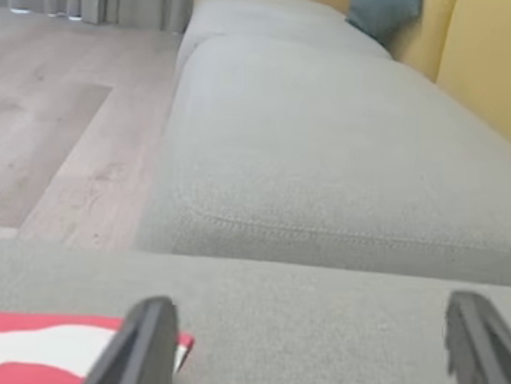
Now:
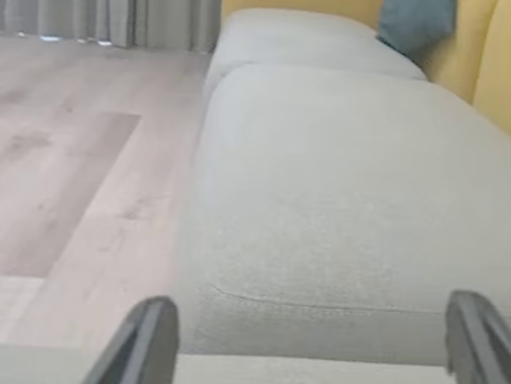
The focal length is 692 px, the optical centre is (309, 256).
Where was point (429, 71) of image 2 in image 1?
[395, 52]
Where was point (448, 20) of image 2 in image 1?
[414, 4]
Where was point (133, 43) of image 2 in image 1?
[104, 19]
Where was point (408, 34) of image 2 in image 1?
[376, 17]
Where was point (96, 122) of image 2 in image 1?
[67, 91]
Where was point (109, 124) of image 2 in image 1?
[80, 94]
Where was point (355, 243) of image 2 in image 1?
[320, 178]
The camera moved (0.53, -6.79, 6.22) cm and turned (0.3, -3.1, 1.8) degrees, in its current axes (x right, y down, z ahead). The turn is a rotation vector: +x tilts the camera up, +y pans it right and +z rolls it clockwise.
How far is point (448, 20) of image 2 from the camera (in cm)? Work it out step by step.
Same point in image 1: (414, 4)
Lens distortion: small
Corrected for the turn = (414, 4) rotated by (-0.3, 3.1, -1.8) degrees = (444, 2)
Parallax in y = 2 - 20 = -18 px
Pixels from centre = 2 - 256 = -254 px
Depth = (focal length * move down - pixels from centre * move ahead) / parallax = (692 * (-6.79) - (-254) * 6.22) / (-18) = (-4698.68 - (-1579.88)) / (-18) = -3118.8 / (-18) = 173.3 cm
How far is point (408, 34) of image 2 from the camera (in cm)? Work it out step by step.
Same point in image 1: (376, 17)
Lens distortion: small
Corrected for the turn = (376, 17) rotated by (-0.3, 3.1, -1.8) degrees = (406, 17)
Parallax in y = 17 - 34 = -17 px
Pixels from centre = 17 - 256 = -239 px
Depth = (focal length * move down - pixels from centre * move ahead) / parallax = (692 * (-6.79) - (-239) * 6.22) / (-17) = (-4698.68 - (-1486.58)) / (-17) = -3212.1 / (-17) = 188.9 cm
